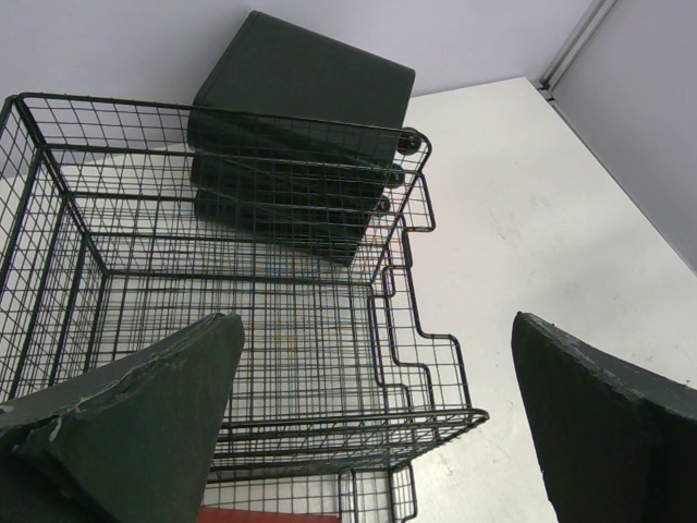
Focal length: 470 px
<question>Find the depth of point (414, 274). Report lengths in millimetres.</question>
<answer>608 mm</answer>
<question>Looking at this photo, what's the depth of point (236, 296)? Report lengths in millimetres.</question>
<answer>543 mm</answer>
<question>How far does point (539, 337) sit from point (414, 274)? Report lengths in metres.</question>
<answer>0.490 m</answer>
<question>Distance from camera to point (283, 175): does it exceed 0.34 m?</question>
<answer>yes</answer>
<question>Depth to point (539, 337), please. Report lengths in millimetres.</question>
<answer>119 mm</answer>
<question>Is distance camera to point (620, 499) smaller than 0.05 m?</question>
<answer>no</answer>
